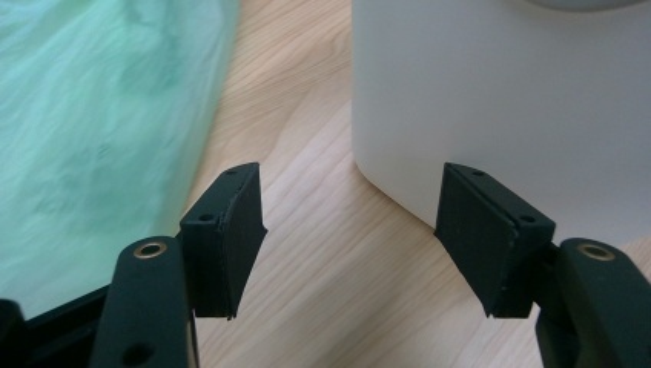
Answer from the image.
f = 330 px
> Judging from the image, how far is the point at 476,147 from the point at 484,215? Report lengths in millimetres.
roughly 23 millimetres
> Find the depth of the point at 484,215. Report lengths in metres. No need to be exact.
Estimated at 0.08 metres.
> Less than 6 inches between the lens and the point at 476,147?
yes
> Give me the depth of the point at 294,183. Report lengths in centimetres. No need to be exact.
The depth is 16 centimetres.
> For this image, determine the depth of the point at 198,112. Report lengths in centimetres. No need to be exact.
Depth: 19 centimetres.
